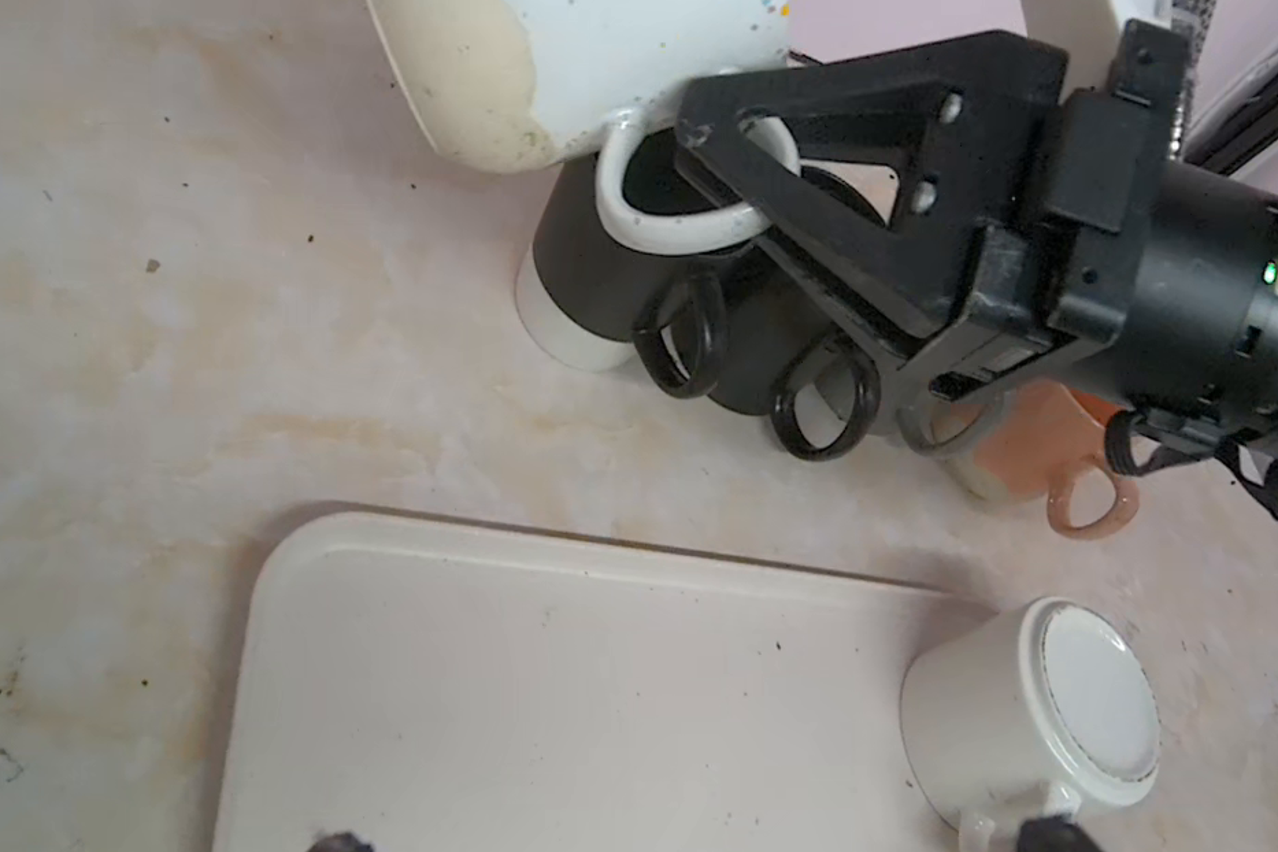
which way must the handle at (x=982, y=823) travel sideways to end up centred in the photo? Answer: left
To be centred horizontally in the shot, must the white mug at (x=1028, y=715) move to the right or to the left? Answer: left
